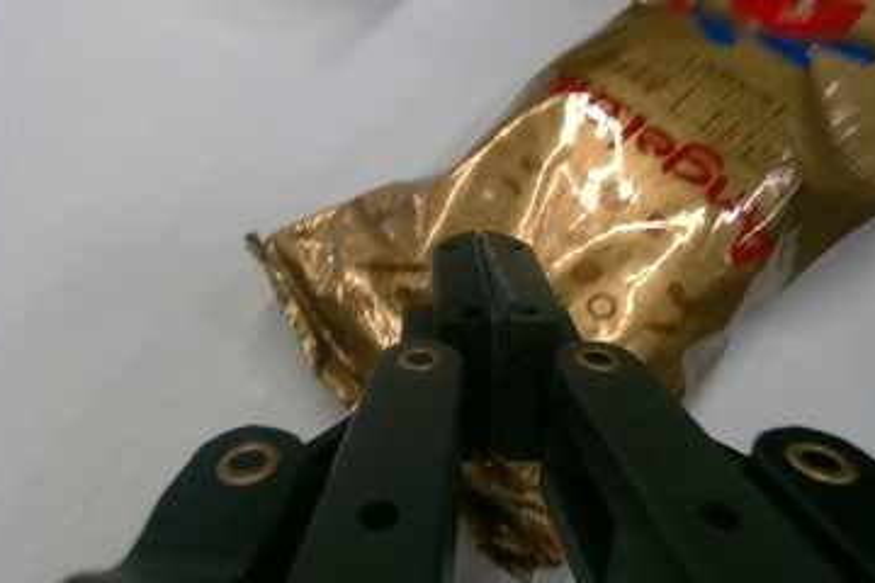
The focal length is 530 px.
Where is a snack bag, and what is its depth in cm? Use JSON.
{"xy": [608, 205], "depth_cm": 11.3}
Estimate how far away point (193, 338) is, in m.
0.13
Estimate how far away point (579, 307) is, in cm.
10.4
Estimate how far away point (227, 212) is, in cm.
14.6
